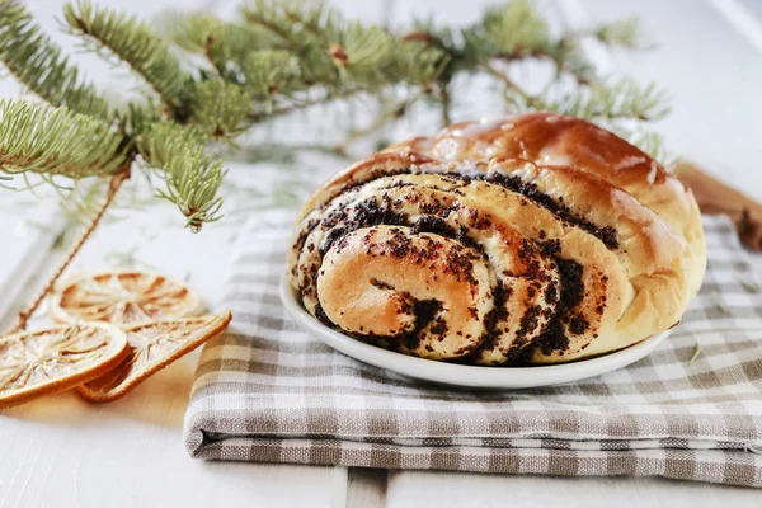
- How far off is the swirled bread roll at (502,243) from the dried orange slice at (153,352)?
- approximately 129 mm
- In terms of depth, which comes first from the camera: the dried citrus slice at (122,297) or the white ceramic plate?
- the white ceramic plate
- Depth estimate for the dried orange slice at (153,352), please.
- approximately 471 mm
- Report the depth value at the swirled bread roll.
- approximately 451 mm
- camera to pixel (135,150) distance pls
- approximately 533 mm
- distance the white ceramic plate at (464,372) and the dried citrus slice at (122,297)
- approximately 148 mm
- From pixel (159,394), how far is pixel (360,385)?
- approximately 72 mm
